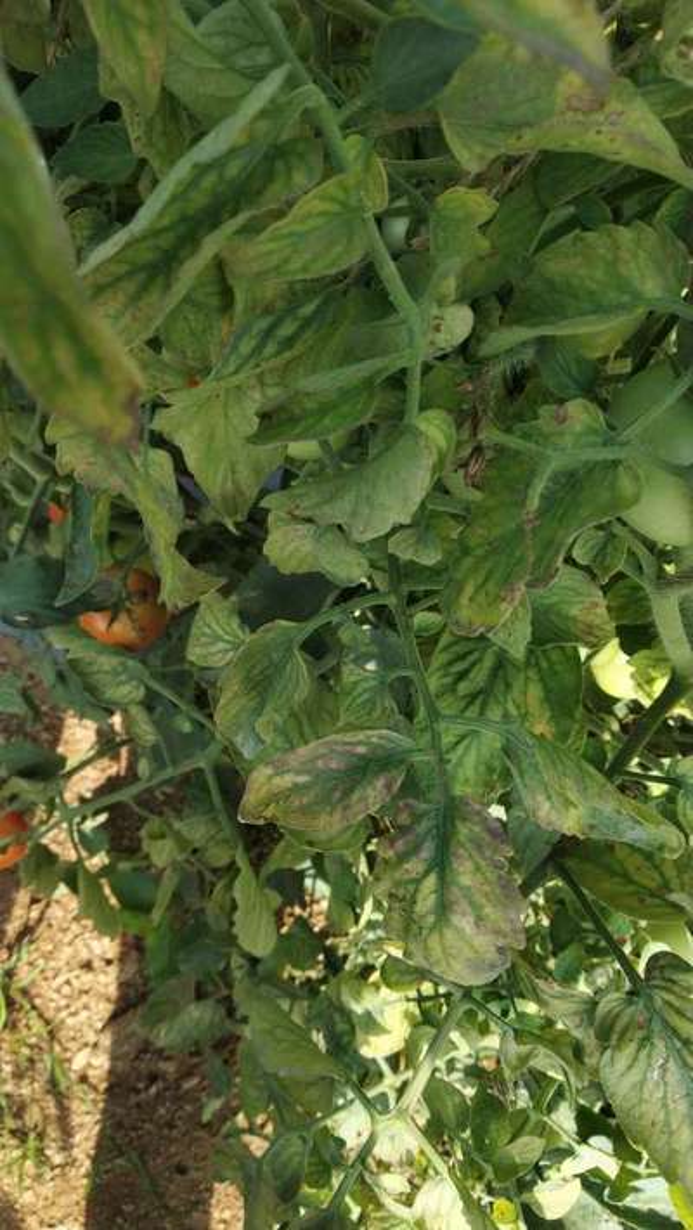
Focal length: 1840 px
What size is the green leaf at [182, 222] along its longest edge (cm)? Number only.
Answer: 8.6
What's the minimum gripper opening that fits around the orange tomato at [130, 615] (cm)? Number only.
Answer: 5.2
How wide is the plant stem at [602, 927] where the fingers would close on it (cm)? Number only.
Answer: 0.4
